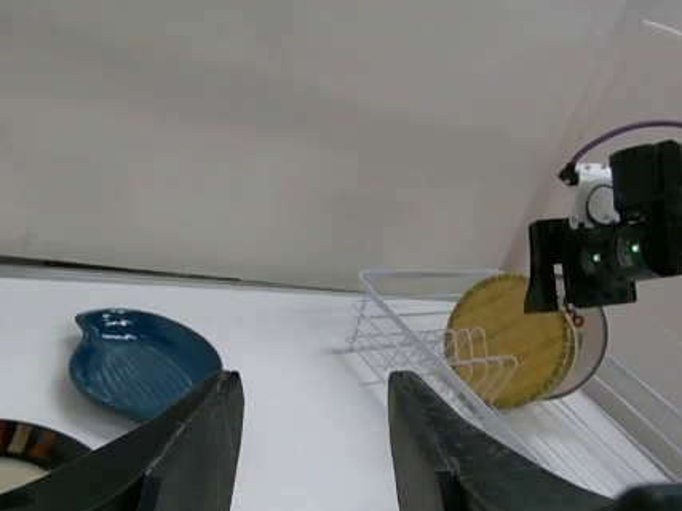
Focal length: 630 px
**Camera distance of the spot at <516, 64>? Reply in plain English.**
Its depth is about 37.9 inches.

**Depth reading at the spot at <245, 455>? Reply in plain English.**
Close to 23.7 inches.

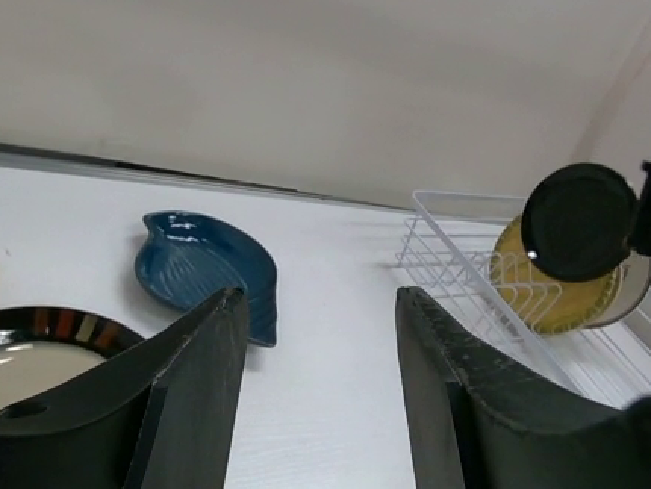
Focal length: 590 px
**Camera distance of the spot at <50, 415>? Reply in plain English.**
Its depth is about 2.8 inches.

**Depth reading at the spot at <494, 283>? Reply in plain English.**
Close to 33.2 inches.

